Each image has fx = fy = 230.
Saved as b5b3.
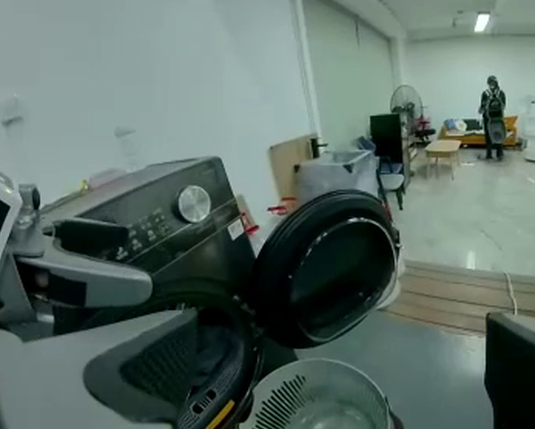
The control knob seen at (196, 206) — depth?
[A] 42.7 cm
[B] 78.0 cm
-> [A] 42.7 cm
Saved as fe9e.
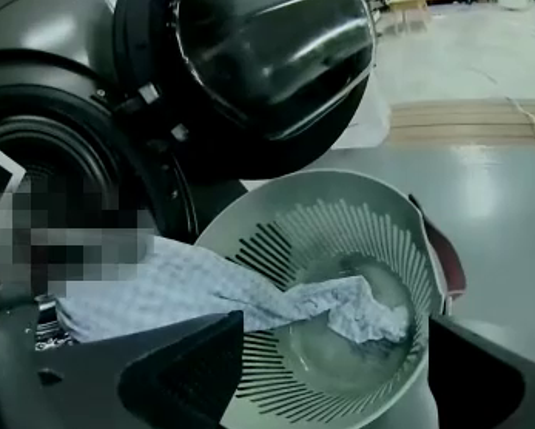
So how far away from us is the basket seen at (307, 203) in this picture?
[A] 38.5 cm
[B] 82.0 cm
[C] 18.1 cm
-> [A] 38.5 cm
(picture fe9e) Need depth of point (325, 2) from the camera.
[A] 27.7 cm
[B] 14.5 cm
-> [A] 27.7 cm
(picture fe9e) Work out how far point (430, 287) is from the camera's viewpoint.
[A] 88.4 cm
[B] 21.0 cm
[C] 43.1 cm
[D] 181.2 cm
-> [B] 21.0 cm
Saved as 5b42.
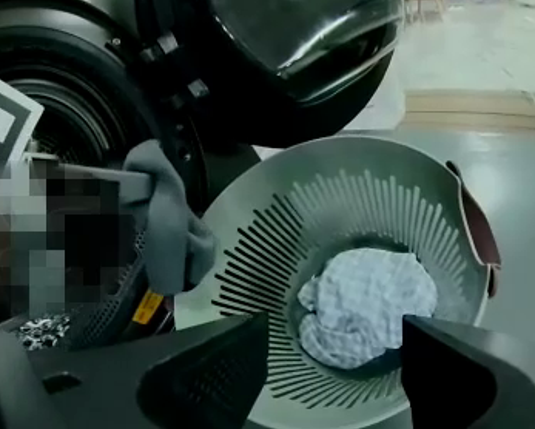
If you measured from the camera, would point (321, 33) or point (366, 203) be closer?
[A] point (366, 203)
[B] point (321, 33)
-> [B] point (321, 33)
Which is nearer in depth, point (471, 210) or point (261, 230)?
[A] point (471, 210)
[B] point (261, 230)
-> [A] point (471, 210)
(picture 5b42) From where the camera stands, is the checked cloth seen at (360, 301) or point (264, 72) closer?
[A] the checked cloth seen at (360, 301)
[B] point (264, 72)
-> [B] point (264, 72)
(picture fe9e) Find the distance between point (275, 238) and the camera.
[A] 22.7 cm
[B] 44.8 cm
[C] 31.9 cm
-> [B] 44.8 cm
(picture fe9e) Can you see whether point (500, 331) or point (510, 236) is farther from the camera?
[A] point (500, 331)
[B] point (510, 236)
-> [B] point (510, 236)
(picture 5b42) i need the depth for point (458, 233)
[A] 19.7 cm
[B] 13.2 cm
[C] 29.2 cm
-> [A] 19.7 cm
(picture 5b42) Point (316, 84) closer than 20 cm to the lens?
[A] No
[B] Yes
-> [A] No
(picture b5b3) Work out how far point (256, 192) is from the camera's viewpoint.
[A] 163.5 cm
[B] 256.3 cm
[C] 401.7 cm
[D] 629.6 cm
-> [A] 163.5 cm
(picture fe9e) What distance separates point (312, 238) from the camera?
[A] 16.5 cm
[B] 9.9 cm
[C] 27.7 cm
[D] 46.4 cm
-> [D] 46.4 cm
